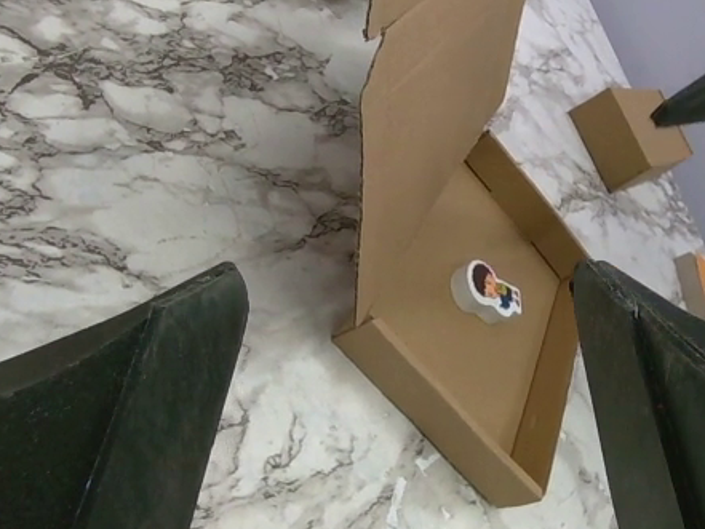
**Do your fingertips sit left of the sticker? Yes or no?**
yes

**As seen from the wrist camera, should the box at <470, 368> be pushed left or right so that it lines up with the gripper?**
left

